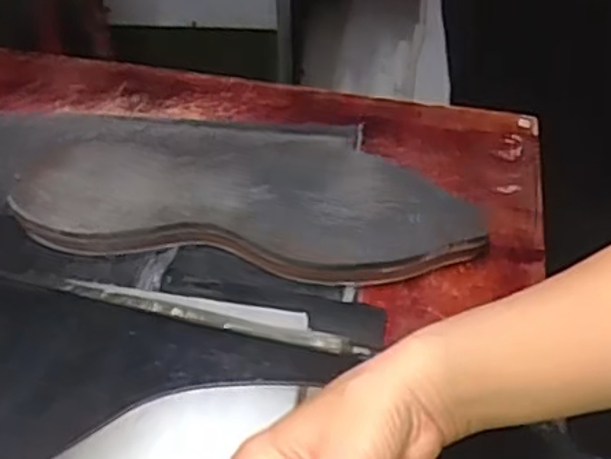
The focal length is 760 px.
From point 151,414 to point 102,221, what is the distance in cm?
15.5

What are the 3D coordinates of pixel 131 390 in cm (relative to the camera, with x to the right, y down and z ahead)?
(-9.2, 8.5, 40.1)

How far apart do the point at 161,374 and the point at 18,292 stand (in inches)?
4.14

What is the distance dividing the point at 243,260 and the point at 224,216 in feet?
0.105

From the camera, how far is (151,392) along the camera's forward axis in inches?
15.78

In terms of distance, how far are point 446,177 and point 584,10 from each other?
0.760 m

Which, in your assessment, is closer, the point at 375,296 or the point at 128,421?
the point at 128,421

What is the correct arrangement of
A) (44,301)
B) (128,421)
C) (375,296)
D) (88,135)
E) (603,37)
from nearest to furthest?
(128,421), (44,301), (375,296), (88,135), (603,37)

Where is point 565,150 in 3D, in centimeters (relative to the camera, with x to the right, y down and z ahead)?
(41.6, -12.7, 125.0)

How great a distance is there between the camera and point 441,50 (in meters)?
1.174

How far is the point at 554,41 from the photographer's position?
1.221 metres

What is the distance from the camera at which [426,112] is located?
0.640 meters

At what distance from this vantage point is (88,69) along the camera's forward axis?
2.182ft

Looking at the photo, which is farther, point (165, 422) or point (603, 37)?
point (603, 37)

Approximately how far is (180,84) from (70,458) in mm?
369

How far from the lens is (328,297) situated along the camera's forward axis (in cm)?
49.8

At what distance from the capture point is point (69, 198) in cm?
51.0

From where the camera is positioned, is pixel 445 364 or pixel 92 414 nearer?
pixel 445 364

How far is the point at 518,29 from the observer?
1.209m

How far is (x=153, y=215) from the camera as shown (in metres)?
0.506

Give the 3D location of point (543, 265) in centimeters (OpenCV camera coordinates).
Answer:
(16.3, 2.5, 53.3)

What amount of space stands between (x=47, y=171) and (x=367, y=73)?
0.787m

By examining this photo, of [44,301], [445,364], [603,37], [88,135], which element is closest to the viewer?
[445,364]
